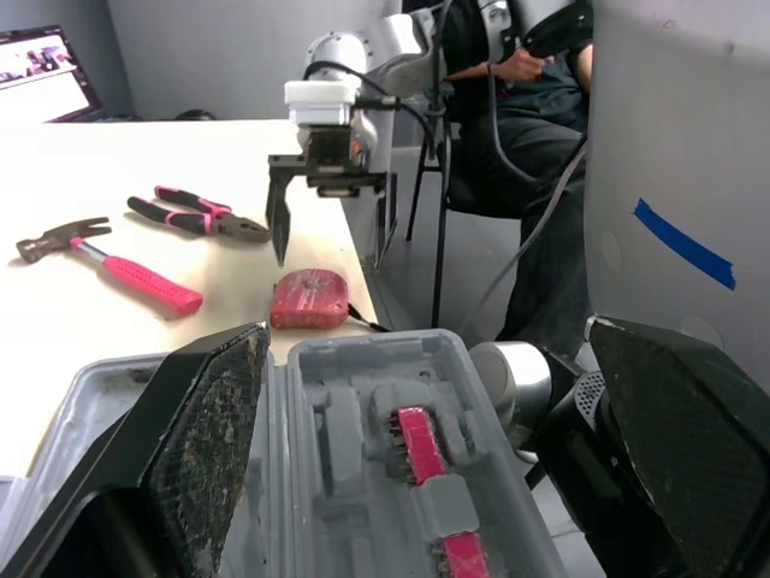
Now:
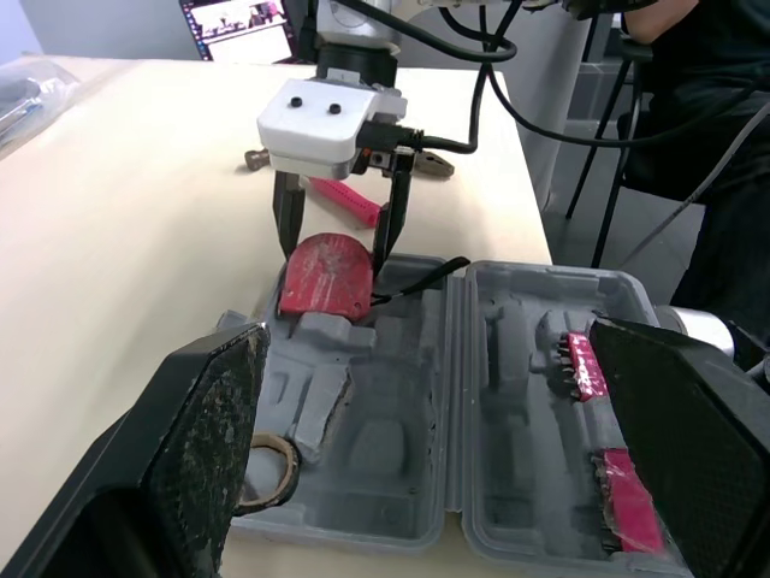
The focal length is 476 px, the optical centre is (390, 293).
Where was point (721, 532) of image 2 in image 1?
on the gripper
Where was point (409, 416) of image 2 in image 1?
[236, 554]
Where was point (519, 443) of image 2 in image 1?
[359, 554]
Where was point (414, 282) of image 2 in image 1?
hidden
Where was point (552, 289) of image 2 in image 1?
[380, 359]
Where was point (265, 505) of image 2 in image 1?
out of view
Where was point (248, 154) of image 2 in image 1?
[20, 245]
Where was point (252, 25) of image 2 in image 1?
[31, 74]
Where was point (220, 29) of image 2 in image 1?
out of view
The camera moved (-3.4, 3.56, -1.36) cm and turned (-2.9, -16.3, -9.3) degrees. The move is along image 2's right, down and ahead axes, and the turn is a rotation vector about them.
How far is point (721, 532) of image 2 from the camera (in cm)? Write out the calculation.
Match in image 1: it moves with the camera, so can't triangulate
Estimated depth ≈ 6.3 cm
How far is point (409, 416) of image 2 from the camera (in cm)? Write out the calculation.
Match in image 1: (236, 554)
Lens distortion: small
Without the rotation = (236, 554) rotated by (2.9, 16.3, 9.3) degrees = (343, 494)
Shift in y = 494 - 416 = 78 px
Pixels from centre = 494 - 293 = 201 px
Depth = (focal length * move down - pixels from centre * move ahead) / shift = (476 * 3.56 - 201 * (-1.36)) / 78 = (1694.56 - (-273.36)) / 78 = 1967.92 / 78 = 25.2 cm
